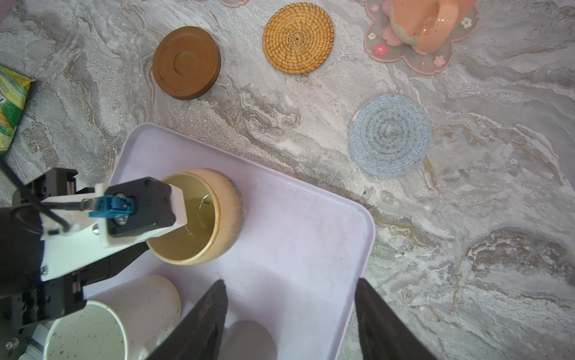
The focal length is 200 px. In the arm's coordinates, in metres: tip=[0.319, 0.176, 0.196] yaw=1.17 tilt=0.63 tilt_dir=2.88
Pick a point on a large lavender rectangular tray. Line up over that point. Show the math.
Large lavender rectangular tray: at (295, 237)
Where the gripper would land: (301, 240)
Error right in the picture ≈ -0.009 m
Error up in the picture ≈ 0.003 m
Picture right, in the arm's axes = (cos(yaw), sin(yaw)) = (cos(1.17), sin(1.17)) = (0.390, 0.921)
Picture up, in the arm's axes = (-sin(yaw), cos(yaw)) = (-0.921, 0.390)
Move = error right * picture right + error up * picture up = -0.009 * (0.390, 0.921) + 0.003 * (-0.921, 0.390) = (-0.006, -0.007) m
Goal = tip + move = (0.319, 0.176) + (-0.006, -0.007) = (0.313, 0.169) m
Distance to move = sqrt((-0.006)^2 + (-0.007)^2) = 0.009 m
Lined up to begin with (within 0.02 m)? 0.009 < 0.02, so yes
